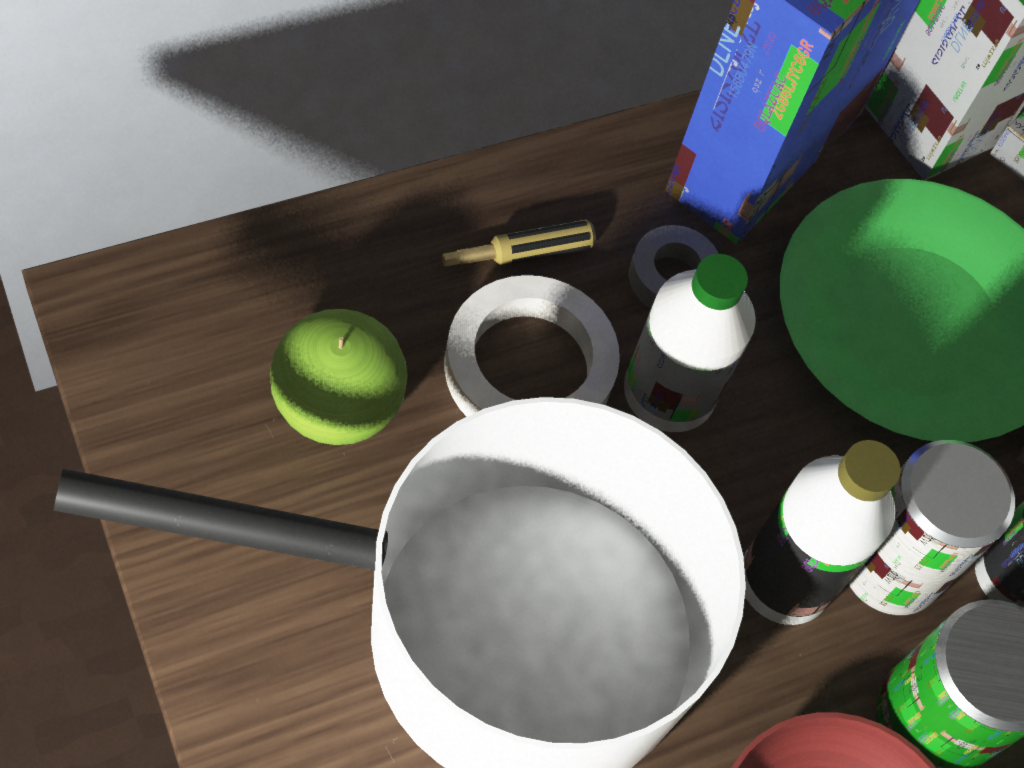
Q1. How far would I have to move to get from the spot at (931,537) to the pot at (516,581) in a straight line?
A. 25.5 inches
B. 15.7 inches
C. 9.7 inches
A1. C.

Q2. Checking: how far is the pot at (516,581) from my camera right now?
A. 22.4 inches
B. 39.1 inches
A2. B.

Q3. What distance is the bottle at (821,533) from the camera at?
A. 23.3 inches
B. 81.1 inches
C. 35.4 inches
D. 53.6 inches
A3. C.

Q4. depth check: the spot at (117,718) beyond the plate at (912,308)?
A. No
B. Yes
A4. B.

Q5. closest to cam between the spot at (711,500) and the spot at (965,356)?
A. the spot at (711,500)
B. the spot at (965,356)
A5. A.

